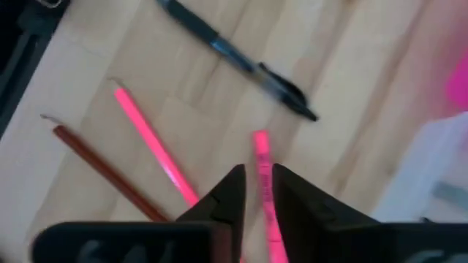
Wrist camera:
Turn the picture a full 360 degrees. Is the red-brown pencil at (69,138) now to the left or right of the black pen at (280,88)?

left

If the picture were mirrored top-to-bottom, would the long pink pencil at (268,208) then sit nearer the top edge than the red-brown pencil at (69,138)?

yes

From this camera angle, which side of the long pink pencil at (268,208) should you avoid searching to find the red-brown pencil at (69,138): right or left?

right

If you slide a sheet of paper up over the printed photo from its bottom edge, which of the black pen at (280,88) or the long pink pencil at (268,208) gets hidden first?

the long pink pencil

